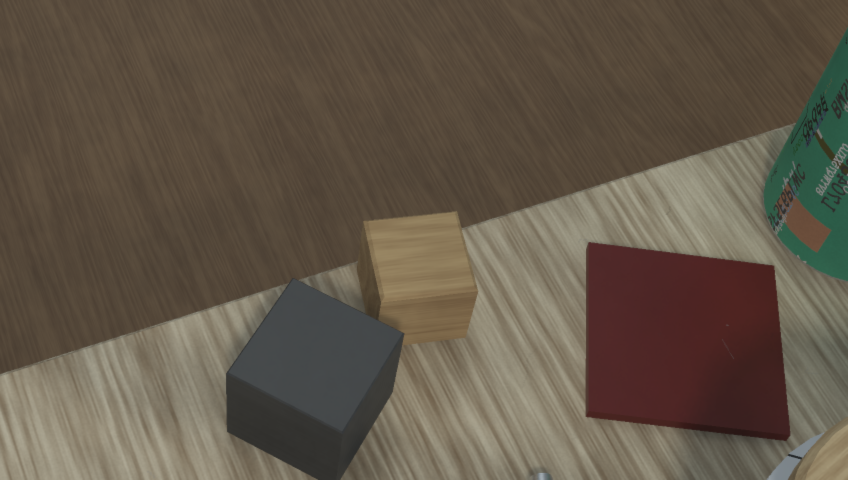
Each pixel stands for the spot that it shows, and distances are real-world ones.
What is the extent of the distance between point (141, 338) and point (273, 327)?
63 mm

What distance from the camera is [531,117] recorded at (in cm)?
168.2

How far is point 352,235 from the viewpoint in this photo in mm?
1547

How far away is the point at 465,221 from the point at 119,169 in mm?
413

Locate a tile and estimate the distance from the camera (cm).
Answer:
[684, 342], 47.4 cm

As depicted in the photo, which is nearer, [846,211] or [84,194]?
[846,211]

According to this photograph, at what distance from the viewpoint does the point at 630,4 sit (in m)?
1.819

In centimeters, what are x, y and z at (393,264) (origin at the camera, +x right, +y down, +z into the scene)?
(-1.0, 0.8, 44.4)

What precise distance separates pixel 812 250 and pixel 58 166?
1210 millimetres

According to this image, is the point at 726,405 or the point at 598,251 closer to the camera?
the point at 726,405

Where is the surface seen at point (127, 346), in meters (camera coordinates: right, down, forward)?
(-0.101, 0.036, 0.453)

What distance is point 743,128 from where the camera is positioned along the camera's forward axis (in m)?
1.713

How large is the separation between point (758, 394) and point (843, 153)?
89 millimetres

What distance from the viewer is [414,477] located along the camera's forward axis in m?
0.437

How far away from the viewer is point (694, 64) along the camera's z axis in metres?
1.768

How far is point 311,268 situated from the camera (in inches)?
59.64

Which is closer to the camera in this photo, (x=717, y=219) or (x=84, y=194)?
(x=717, y=219)

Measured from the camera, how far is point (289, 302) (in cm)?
42.2
